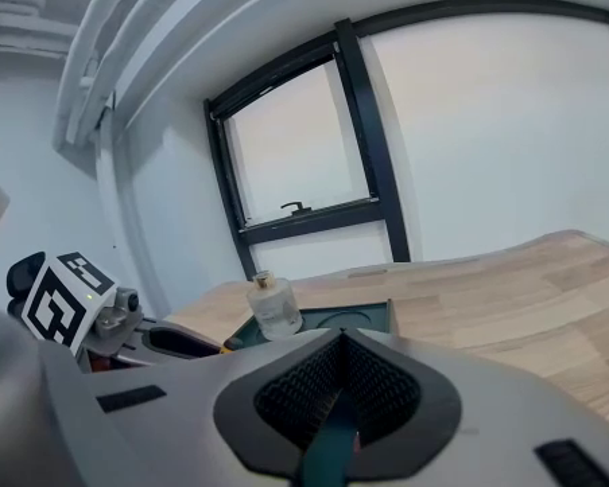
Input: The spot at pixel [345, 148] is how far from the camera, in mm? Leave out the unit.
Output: 822
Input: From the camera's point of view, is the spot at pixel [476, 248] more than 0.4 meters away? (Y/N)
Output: Y
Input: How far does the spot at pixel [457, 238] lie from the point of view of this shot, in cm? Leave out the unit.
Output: 70.8
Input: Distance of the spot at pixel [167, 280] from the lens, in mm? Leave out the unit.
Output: 1299
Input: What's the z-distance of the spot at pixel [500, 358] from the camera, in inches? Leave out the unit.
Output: 6.5
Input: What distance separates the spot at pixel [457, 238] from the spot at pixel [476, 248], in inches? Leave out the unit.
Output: 3.9
